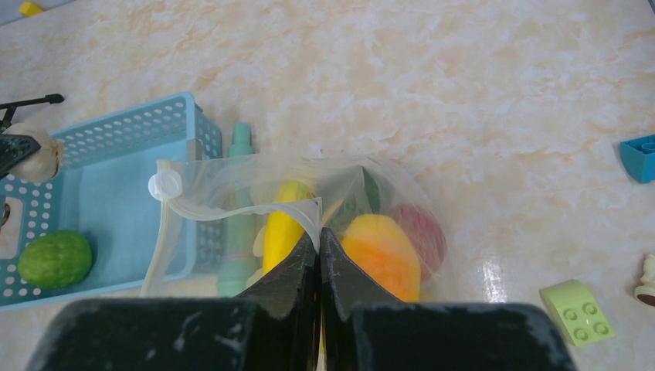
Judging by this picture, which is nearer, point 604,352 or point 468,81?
point 604,352

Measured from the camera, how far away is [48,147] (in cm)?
27.6

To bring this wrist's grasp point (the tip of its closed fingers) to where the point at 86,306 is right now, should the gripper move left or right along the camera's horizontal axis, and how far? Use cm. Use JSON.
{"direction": "left", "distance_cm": 2.0}

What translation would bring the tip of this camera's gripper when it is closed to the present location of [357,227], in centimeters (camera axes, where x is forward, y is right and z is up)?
(9.6, 2.6, -0.9)

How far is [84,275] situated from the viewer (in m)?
0.424

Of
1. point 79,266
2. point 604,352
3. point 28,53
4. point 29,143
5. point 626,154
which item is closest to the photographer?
point 29,143

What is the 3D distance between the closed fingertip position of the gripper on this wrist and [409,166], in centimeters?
24.8

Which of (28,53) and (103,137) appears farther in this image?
(28,53)

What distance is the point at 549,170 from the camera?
336 mm

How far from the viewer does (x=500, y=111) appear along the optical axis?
1.197 feet

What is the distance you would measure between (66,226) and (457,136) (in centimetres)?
54.4

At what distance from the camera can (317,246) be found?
0.121m

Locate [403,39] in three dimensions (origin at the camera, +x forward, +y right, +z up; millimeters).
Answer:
(421, 96, 187)

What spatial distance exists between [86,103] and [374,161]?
48.9 centimetres

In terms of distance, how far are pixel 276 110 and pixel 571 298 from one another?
37.5 centimetres

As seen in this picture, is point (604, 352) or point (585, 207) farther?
point (585, 207)

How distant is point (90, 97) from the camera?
1.777 ft

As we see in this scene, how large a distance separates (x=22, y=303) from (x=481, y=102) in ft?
1.858

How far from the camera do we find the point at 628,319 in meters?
0.287

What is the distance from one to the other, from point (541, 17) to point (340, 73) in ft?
0.795

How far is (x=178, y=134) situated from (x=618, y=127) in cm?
50.6

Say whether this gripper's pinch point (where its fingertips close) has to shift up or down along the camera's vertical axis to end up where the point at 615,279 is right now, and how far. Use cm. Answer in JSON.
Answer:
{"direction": "down", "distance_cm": 6.2}

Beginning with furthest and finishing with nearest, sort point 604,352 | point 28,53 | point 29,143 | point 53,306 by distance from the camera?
point 28,53 > point 53,306 > point 604,352 > point 29,143

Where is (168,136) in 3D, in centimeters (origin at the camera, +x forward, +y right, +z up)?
(44.9, -21.5, 6.9)

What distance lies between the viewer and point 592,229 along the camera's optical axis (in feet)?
1.023

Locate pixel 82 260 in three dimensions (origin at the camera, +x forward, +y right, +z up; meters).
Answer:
(0.415, -0.309, -0.091)

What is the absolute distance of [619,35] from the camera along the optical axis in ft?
1.163
